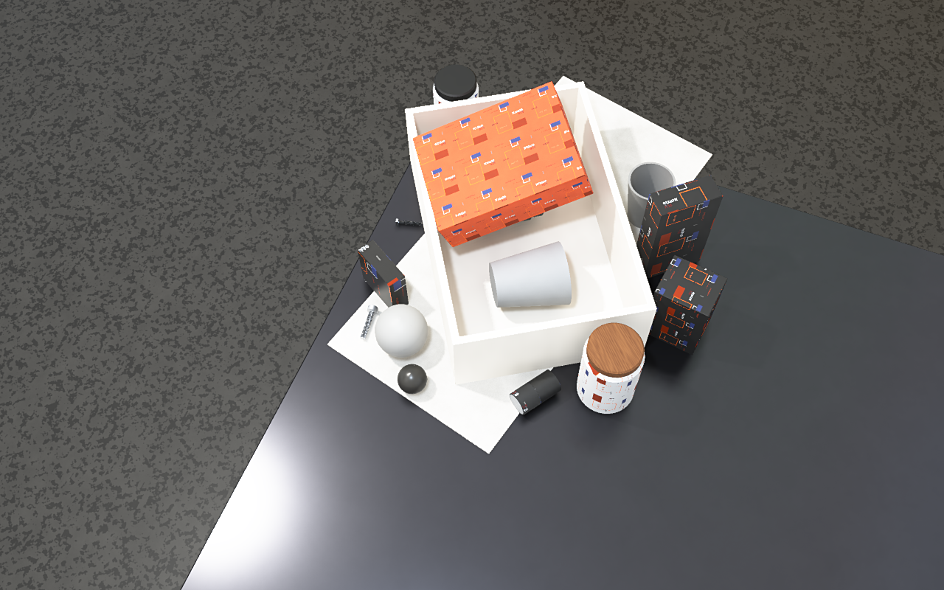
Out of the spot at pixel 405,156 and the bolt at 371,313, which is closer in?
the bolt at 371,313
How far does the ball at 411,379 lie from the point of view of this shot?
4.2 feet
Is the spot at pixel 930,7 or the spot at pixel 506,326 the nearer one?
the spot at pixel 506,326
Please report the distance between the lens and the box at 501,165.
4.3 feet
